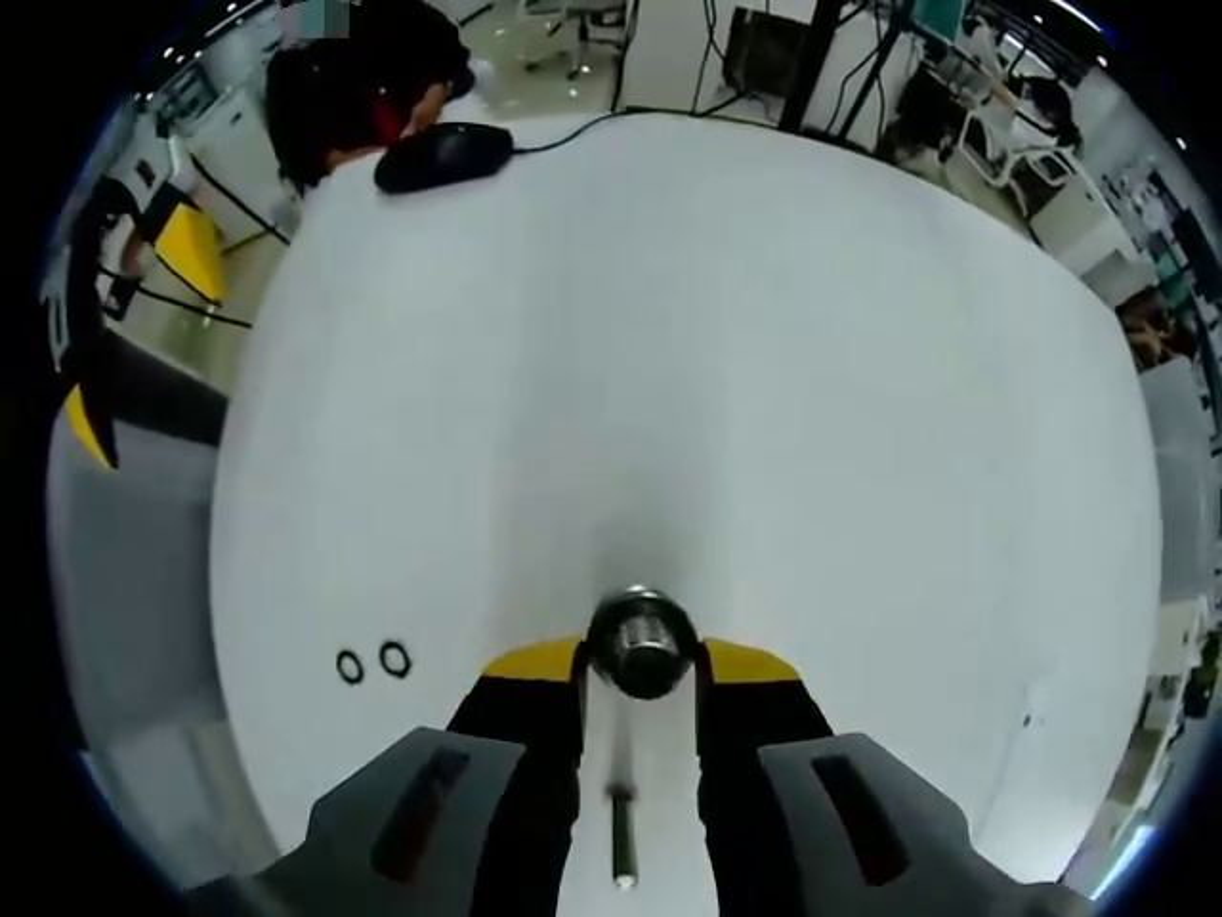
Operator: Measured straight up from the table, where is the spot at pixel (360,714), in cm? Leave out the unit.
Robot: 0.0
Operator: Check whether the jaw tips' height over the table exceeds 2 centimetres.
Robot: Yes
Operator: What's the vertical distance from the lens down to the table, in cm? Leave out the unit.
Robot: 16.7
